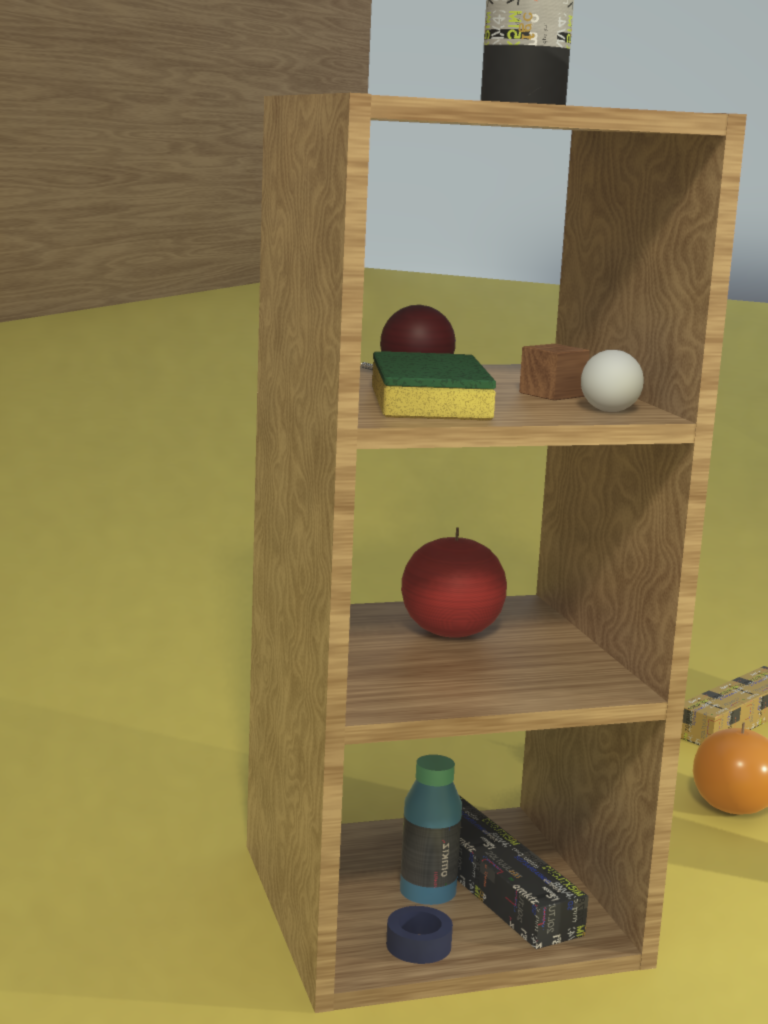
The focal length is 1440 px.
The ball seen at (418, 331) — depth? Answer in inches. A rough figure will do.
42 inches
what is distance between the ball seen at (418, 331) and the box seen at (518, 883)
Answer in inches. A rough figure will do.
17 inches
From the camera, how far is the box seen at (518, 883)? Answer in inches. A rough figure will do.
43 inches
